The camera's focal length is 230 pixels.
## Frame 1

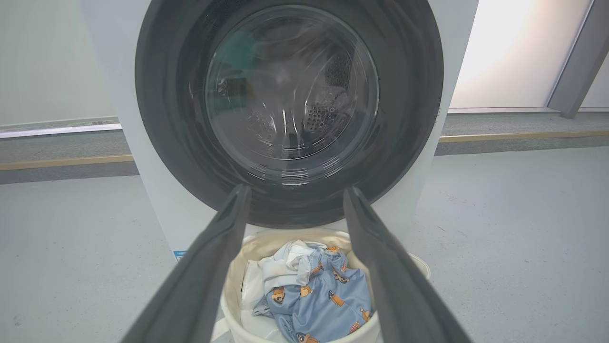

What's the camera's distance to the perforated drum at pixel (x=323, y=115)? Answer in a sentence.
The estimated depth of the perforated drum at pixel (x=323, y=115) from the camera is 448 mm.

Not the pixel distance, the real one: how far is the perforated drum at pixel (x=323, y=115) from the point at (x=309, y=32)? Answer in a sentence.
Between the perforated drum at pixel (x=323, y=115) and the point at (x=309, y=32), the distance is 142 mm.

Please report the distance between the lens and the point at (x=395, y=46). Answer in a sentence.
By my estimate, the point at (x=395, y=46) is 351 mm from the camera.

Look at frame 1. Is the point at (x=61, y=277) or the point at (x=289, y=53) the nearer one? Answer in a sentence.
Of the point at (x=289, y=53) and the point at (x=61, y=277), the one nearer the lens is the point at (x=289, y=53).

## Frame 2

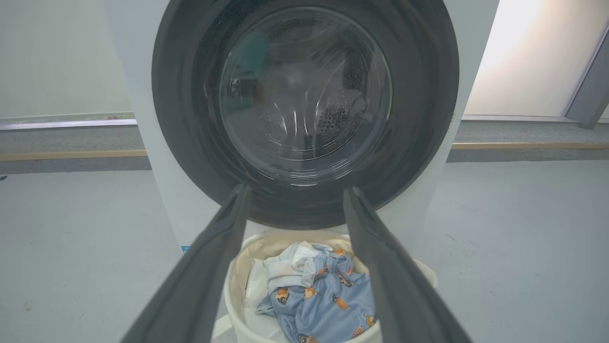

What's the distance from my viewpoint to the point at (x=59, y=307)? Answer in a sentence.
The point at (x=59, y=307) lies at roughly 558 mm from the camera.

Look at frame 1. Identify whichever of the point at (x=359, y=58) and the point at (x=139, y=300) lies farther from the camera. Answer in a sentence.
Comparing the point at (x=139, y=300) and the point at (x=359, y=58), the more distant object is the point at (x=139, y=300).

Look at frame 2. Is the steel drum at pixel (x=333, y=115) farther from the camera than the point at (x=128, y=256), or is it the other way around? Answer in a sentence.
Between the steel drum at pixel (x=333, y=115) and the point at (x=128, y=256), the object deeper in the scene is the point at (x=128, y=256).

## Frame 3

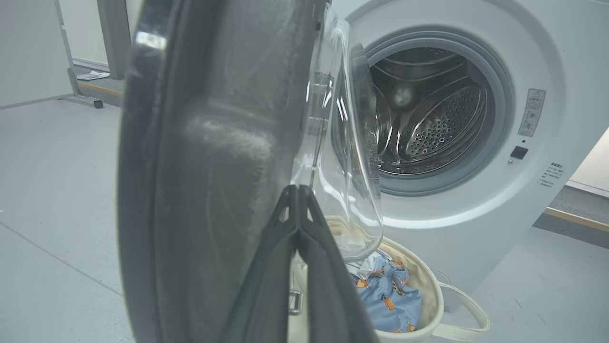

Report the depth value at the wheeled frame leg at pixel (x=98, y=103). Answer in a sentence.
By my estimate, the wheeled frame leg at pixel (x=98, y=103) is 1485 mm from the camera.

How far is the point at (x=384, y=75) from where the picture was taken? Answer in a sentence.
The camera sees the point at (x=384, y=75) at a depth of 452 mm.

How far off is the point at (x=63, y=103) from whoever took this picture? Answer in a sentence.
From the viewpoint of this photo, the point at (x=63, y=103) is 1501 mm away.

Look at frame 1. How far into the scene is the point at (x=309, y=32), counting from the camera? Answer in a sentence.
The camera is separated from the point at (x=309, y=32) by 362 mm.

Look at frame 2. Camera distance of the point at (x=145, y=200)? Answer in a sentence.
The point at (x=145, y=200) is at a depth of 960 mm.

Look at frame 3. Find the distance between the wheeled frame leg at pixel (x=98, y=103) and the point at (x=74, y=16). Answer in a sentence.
In the real scene, the wheeled frame leg at pixel (x=98, y=103) and the point at (x=74, y=16) are separated by 808 mm, point to point.

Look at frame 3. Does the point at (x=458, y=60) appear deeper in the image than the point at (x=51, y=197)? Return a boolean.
False

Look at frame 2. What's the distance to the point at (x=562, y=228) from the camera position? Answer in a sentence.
Along the camera's viewing axis, the point at (x=562, y=228) is 821 mm out.

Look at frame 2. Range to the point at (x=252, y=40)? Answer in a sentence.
The point at (x=252, y=40) sits 363 mm from the camera.

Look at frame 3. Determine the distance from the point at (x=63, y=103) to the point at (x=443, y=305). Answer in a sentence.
The distance from the point at (x=63, y=103) to the point at (x=443, y=305) is 2242 mm.

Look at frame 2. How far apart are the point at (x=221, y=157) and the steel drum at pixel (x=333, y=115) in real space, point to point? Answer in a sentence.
The distance from the point at (x=221, y=157) to the steel drum at pixel (x=333, y=115) is 222 mm.

